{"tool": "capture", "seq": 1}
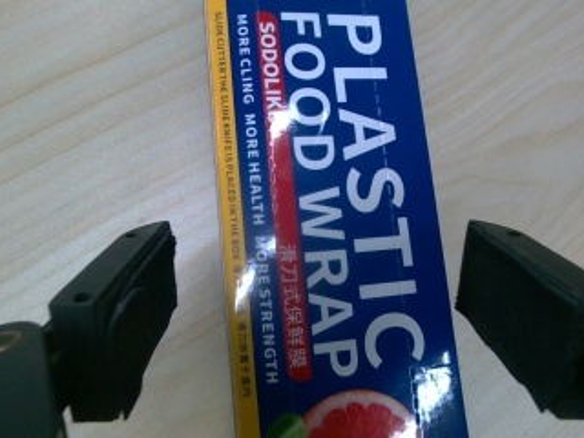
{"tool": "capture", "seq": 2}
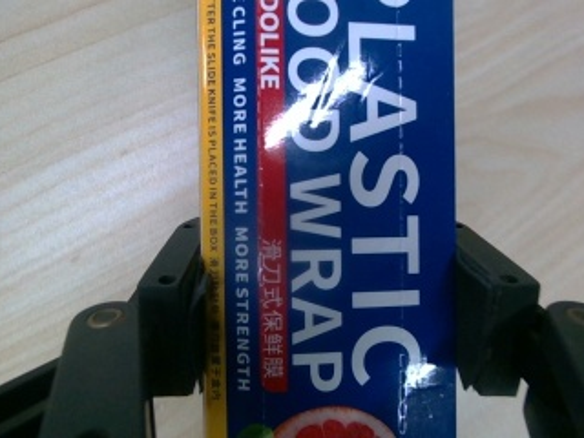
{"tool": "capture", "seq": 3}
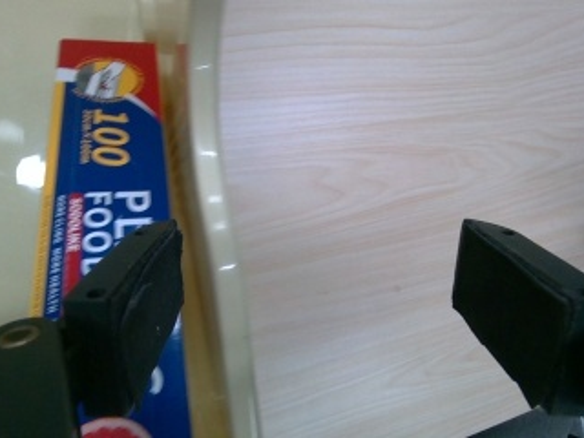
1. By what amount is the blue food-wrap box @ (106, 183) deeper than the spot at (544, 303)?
Approximately 9.8 cm.
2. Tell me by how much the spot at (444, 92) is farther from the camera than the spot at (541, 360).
Roughly 27.8 cm.
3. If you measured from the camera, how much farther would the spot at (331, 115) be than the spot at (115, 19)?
Roughly 5.5 cm.
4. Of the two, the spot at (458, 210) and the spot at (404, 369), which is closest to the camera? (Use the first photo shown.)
Closer: the spot at (404, 369)
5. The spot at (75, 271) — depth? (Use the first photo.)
13.0 cm from the camera.
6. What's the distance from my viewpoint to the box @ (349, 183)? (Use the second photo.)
It's about 7.8 cm away.
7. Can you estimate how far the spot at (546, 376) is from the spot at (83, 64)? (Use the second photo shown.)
It comes to 14.2 cm.
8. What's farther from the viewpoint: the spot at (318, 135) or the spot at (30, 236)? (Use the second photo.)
Probably the spot at (30, 236).
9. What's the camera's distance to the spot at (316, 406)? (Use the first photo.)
8.7 cm or so.
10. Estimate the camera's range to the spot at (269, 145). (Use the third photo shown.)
Maybe 30.1 cm.
